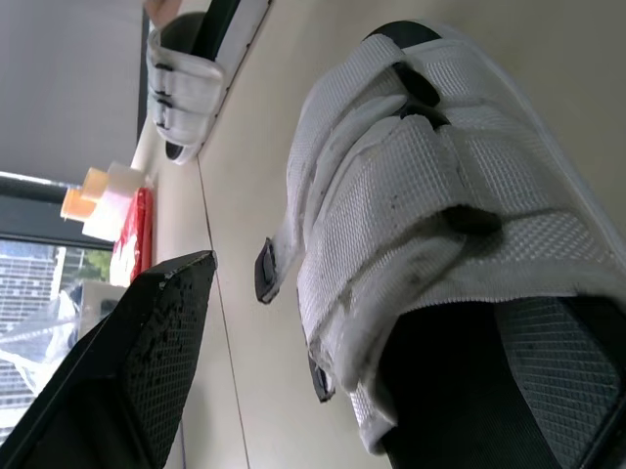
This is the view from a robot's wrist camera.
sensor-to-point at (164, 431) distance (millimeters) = 69
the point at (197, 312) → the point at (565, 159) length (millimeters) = 93
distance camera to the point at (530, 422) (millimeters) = 81
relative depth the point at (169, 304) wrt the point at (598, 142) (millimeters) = -22
